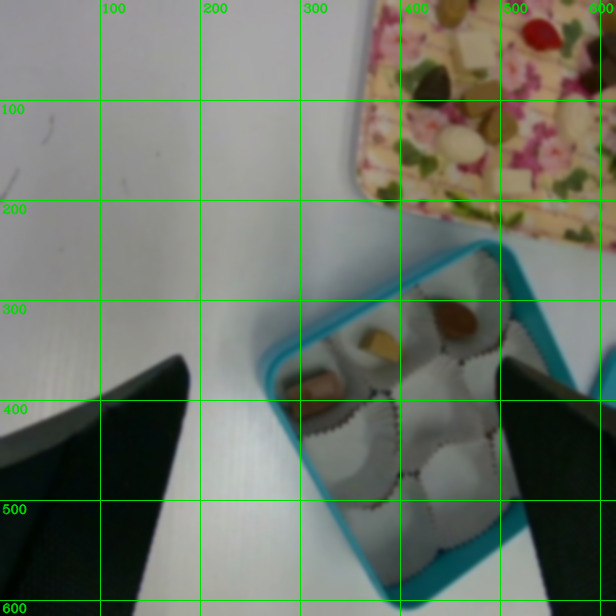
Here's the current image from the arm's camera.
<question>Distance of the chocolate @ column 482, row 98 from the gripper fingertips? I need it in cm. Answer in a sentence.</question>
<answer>From the fingertips, the distance to the chocolate @ column 482, row 98 comes to 28.8 cm.</answer>
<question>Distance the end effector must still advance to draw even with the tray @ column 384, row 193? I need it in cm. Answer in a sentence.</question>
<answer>The along-axis distance from the fingertips to the tray @ column 384, row 193 works out to 21.3 cm.</answer>
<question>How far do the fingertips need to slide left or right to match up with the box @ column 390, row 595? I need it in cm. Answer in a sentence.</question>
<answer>The lateral shift required before the jaws line up with the box @ column 390, row 595 is 2.7 cm to the right.</answer>
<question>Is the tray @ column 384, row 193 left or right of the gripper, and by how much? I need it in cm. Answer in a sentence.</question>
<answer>I need to move sideways to line up with the tray @ column 384, row 193, and the move is 2.8 cm to the right.</answer>
